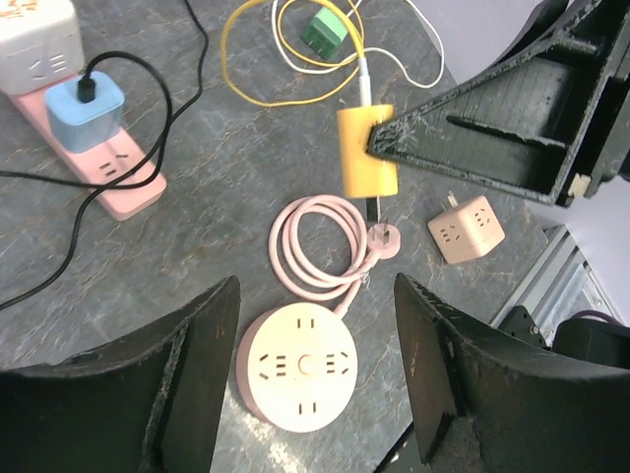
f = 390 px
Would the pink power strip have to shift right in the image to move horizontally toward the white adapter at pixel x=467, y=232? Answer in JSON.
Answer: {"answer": "yes"}
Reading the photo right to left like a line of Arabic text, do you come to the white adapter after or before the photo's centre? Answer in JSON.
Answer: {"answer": "before"}
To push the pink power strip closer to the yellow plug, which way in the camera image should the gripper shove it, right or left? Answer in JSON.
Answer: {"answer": "right"}
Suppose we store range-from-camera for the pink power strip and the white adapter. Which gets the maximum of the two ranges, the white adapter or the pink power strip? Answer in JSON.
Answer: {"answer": "the white adapter"}
